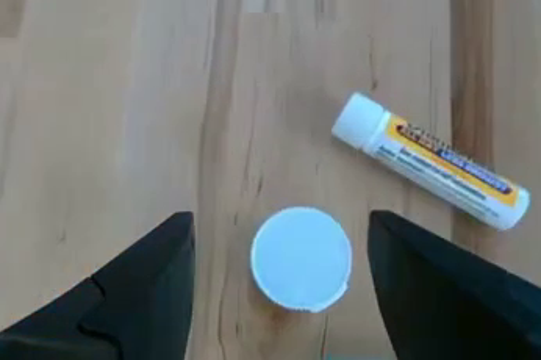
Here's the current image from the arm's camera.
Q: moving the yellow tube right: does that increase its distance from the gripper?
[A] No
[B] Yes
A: B
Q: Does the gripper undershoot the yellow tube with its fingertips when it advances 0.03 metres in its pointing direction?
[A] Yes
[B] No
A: A
